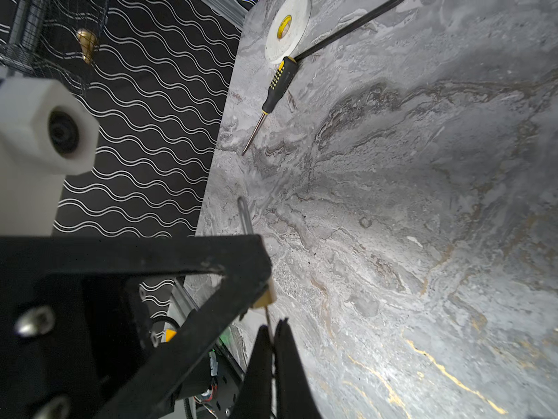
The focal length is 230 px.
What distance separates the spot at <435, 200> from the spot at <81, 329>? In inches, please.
Roughly 9.5in.

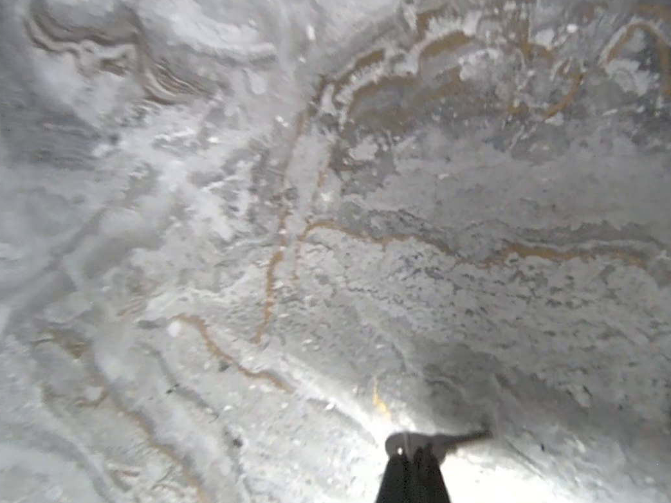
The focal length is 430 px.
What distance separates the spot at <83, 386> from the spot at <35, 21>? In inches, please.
Roughly 4.9in.

